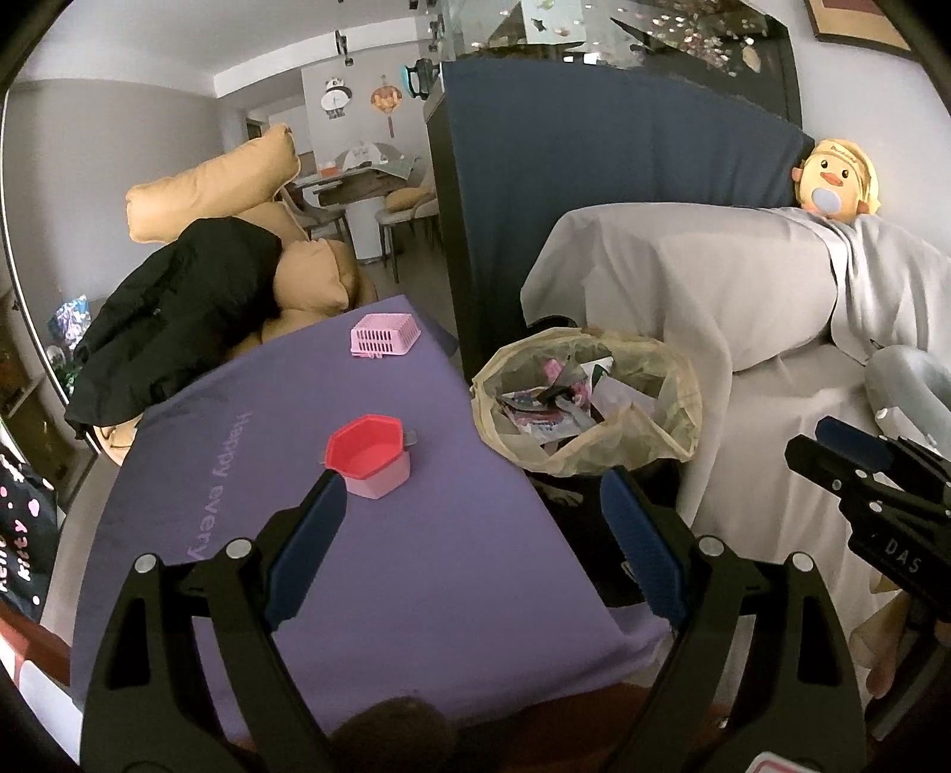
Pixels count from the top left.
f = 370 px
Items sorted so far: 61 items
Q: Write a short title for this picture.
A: Gripper in a Living Room
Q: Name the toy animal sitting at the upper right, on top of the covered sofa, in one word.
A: Duck
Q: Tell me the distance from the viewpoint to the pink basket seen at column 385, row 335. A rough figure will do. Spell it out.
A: seventeen inches
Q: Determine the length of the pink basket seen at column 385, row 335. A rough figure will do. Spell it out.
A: four inches
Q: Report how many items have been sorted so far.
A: 61 items
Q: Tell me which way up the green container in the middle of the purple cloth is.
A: The container there is red and pink, not green, and its open side faces up.
